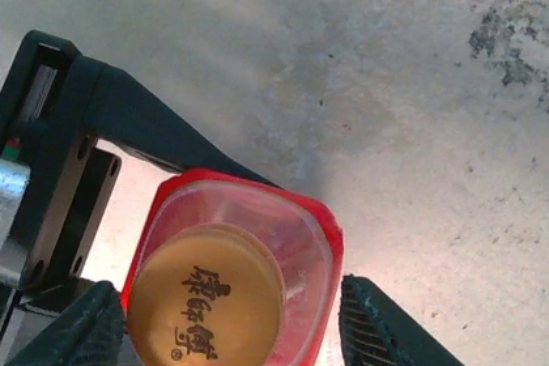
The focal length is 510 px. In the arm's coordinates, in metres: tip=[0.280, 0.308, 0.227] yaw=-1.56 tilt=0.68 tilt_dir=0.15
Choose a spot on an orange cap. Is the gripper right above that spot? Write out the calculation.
Orange cap: at (204, 309)
Spot straight below the gripper: (231, 306)
Offset right in the image ≈ -0.005 m
Offset up in the image ≈ 0.000 m
Image right, in the arm's axes = (cos(yaw), sin(yaw)) = (cos(-1.56), sin(-1.56)) = (0.011, -1.000)
Image up, in the arm's axes = (-sin(yaw), cos(yaw)) = (1.000, 0.011)
Move = offset right · image right + offset up · image up = -0.005 · (0.011, -1.000) + 0.000 · (1.000, 0.011) = (0.000, 0.005) m
Target = tip + move = (0.280, 0.308) + (0.000, 0.005) = (0.280, 0.313) m
Distance to move = √(0.000² + 0.005²) = 0.005 m
Lined up (within 0.02 m)? 0.005 < 0.02, so yes
